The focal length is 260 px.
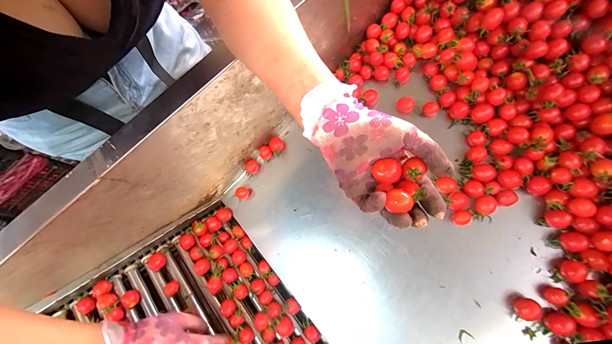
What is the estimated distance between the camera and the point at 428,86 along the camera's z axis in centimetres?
48.7

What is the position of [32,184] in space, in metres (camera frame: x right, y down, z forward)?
(-1.175, 0.053, 1.122)

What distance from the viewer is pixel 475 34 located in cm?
43.2

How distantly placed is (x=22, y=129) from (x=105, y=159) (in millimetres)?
169

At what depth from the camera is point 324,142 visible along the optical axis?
26.9 cm

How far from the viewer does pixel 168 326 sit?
383 mm

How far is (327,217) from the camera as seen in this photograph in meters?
0.494

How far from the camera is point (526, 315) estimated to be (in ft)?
1.203

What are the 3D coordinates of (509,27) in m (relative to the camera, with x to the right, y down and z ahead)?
(0.313, -0.223, 0.402)

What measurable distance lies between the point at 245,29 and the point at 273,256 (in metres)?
0.390

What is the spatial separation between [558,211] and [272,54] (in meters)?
0.447

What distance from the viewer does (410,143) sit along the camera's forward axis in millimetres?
256

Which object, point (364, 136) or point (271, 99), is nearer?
point (364, 136)

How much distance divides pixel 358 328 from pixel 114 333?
354mm

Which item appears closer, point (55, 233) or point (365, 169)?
point (365, 169)

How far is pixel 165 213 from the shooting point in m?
0.487

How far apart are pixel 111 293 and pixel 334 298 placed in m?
0.408

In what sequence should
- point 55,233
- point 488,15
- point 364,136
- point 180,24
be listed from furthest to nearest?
point 180,24
point 488,15
point 55,233
point 364,136

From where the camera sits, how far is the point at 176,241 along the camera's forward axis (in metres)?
0.545

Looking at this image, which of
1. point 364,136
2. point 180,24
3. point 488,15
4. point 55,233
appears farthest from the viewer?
point 180,24

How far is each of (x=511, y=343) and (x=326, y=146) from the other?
1.330ft

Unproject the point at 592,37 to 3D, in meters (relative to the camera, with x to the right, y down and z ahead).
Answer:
(0.412, -0.194, 0.376)

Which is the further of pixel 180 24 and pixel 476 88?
pixel 180 24
